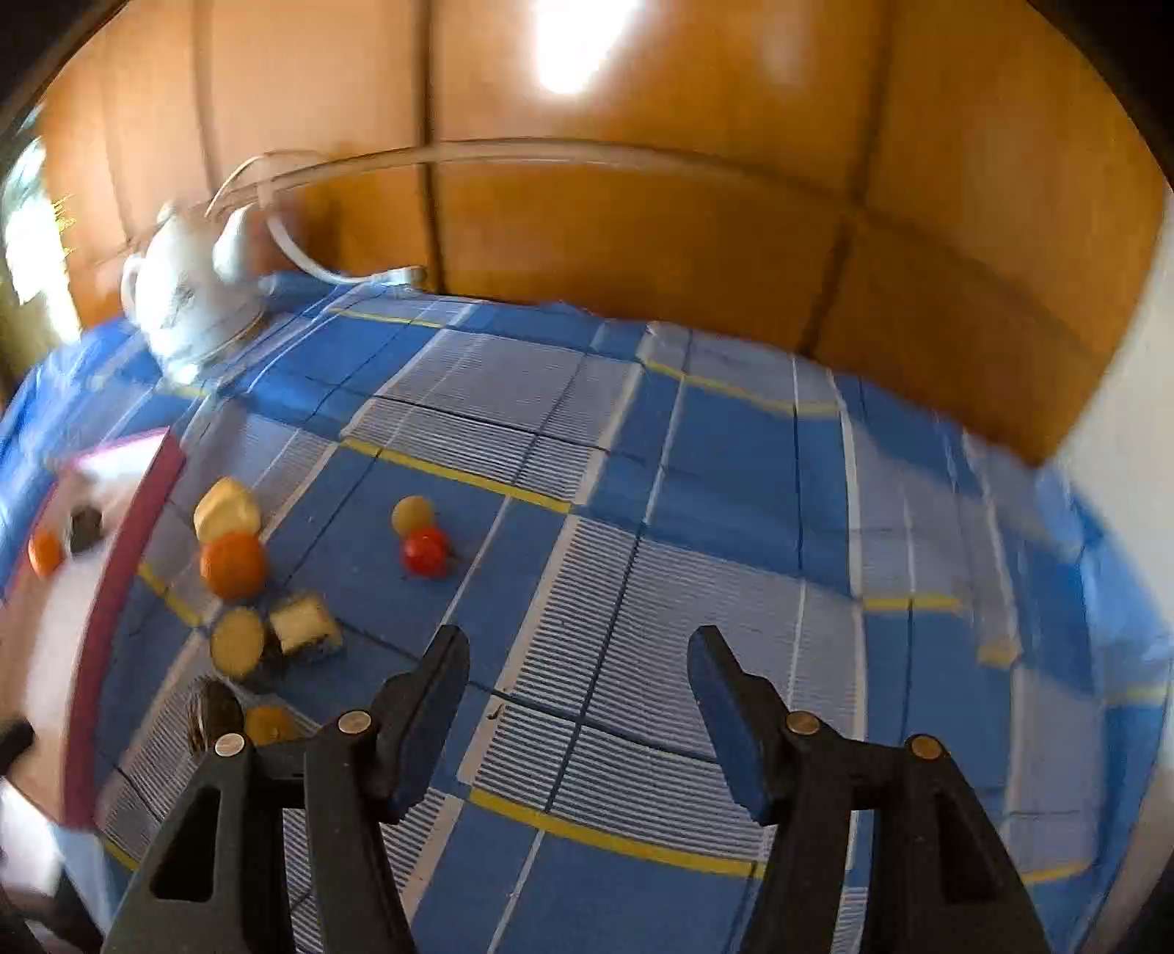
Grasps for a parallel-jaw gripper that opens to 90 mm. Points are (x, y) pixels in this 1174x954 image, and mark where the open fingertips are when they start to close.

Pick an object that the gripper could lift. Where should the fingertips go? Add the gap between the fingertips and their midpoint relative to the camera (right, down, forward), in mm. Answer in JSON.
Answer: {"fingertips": [[211, 617], [279, 537]], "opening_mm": 63, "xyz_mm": [-183, 36, 198]}

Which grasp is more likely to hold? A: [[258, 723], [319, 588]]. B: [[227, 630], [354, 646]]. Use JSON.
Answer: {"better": "B", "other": "blocked"}

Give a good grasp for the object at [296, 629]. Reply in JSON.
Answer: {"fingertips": [[266, 601], [297, 693]]}

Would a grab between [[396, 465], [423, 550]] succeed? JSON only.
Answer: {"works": false, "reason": "finger_hits_object"}

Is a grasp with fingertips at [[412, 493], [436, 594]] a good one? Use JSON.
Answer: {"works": true}

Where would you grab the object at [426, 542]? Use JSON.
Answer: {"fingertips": [[385, 509], [465, 575]]}

